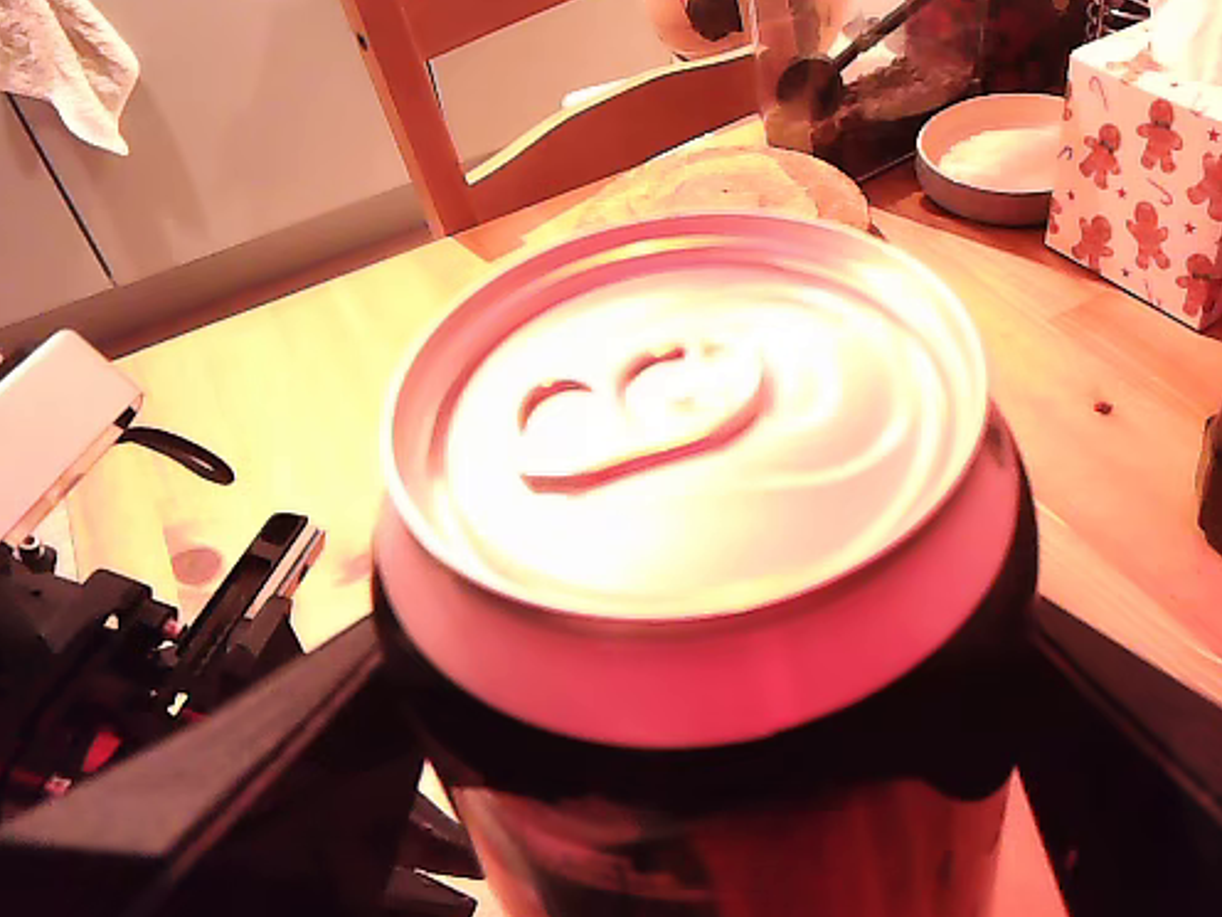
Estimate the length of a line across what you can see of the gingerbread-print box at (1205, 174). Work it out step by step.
True size ~ 12.3 cm
Endpoints: (1185, 320), (1218, 88)
Apparent size = sqrt((1218 - 1185)**2 + (320 - 88)**2) = 234 px
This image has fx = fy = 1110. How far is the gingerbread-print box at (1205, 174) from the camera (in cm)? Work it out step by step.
Distance from the camera = focal length * true size / apparent size = 1110 * 12.3 / 234 = 58.3 cm
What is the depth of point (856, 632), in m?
0.086
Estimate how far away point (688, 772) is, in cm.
8.5
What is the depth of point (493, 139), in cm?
196.2
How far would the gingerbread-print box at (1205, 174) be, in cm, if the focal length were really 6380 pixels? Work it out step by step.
Distance from the camera = focal length * true size / apparent size = 6380 * 12.3 / 234 = 335.4 cm
